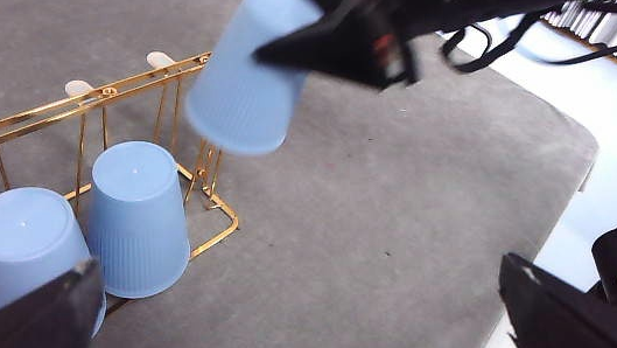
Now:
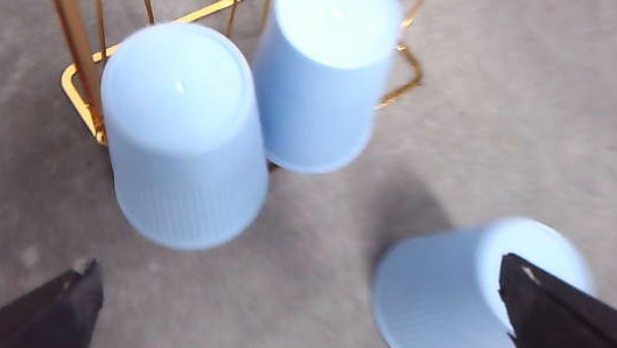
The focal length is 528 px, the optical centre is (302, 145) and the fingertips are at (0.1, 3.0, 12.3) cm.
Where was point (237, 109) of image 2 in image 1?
[63, 229]
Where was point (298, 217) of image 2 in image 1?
[140, 341]
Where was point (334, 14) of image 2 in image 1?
[132, 172]
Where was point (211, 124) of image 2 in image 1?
[45, 240]
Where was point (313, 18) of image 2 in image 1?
[118, 176]
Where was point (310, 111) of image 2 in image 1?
[127, 238]
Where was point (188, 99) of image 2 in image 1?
[28, 228]
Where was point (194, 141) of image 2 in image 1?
[33, 251]
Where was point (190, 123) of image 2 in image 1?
[30, 241]
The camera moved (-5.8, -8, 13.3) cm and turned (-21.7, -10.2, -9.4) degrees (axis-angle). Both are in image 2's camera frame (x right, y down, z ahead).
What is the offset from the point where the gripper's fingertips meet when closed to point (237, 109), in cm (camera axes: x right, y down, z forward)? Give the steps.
Same point in image 1: (63, 229)
Lens distortion: small
Without the rotation = (63, 229) rotated by (21.7, 10.2, 9.4) degrees = (171, -4)
Parallax in y = -4 - 109 = -113 px
Pixels from centre = -4 - 145 = -149 px
Depth = (focal length × move down - pixels from centre × move ahead) / parallax = (528 × (-8) - (-149) × 13.3) / (-113) = (-4224 - (-1981.7)) / (-113) = -2242.3 / (-113) = 19.8 cm
Right of the camera = (x - centre x) × depth / focal length = (237 - 302) × 19.8 / 528 = -2.4 cm
Down from the camera = (y - centre y) × depth / focal length = (109 - 145) × 19.8 / 528 = -1.4 cm
From the fingertips = (right, down, depth) - fingertips = (-2.4, -1.4, 19.8) - (0.1, 3.0, 12.3) = (-2.5, -4.4, 7.5) cm
Would closing now pinch that exact spot? no
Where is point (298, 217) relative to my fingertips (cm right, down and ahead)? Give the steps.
Same point in image 1: (140, 341)
Lens distortion: small
Without the rotation = (140, 341) rotated by (21.7, 10.2, 9.4) degrees = (234, 111)
Parallax in y = 111 - 217 = -106 px
Pixels from centre = 111 - 145 = -34 px
Depth = (focal length × move down - pixels from centre × move ahead) / parallax = (528 × (-8) - (-34) × 13.3) / (-106) = (-4224 - (-452.2)) / (-106) = -3771.8 / (-106) = 35.6 cm
Right of the camera = (x - centre x) × depth / focal length = (298 - 302) × 35.6 / 528 = -0.3 cm
Down from the camera = (y - centre y) × depth / focal length = (217 - 145) × 35.6 / 528 = 4.9 cm
From the fingertips = (right, down, depth) - fingertips = (-0.3, 4.9, 35.6) - (0.1, 3.0, 12.3) = (-0.4, 1.9, 23.3) cm
Would closing now pinch that exact spot? no
